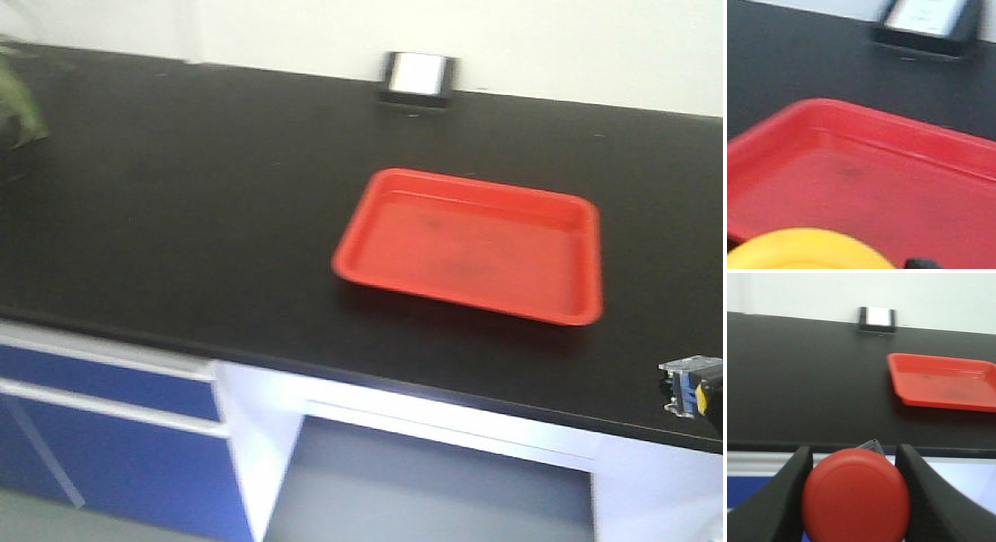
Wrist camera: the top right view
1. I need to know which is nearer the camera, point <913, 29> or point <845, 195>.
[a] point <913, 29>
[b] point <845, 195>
[b]
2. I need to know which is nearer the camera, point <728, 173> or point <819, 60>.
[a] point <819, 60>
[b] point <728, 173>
[b]
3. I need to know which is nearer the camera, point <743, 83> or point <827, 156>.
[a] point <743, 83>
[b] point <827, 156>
[b]
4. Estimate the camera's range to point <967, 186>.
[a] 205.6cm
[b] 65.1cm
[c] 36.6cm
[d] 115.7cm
[b]
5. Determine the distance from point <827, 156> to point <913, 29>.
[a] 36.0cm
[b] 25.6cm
[a]
